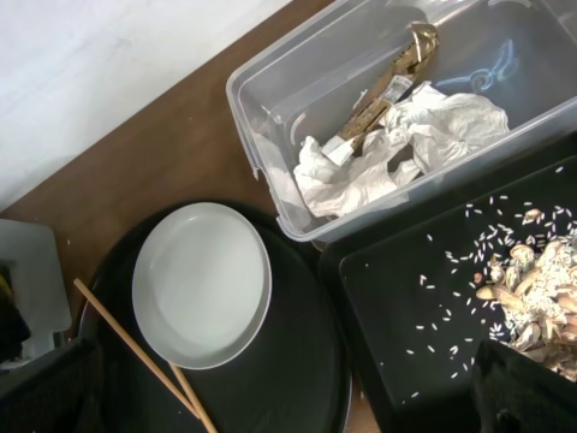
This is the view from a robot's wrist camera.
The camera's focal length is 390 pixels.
1. Quick sanity check: is the black tray at (x=375, y=262) closer than 13 cm to the end effector tips?
1: No 2: Yes
1: No
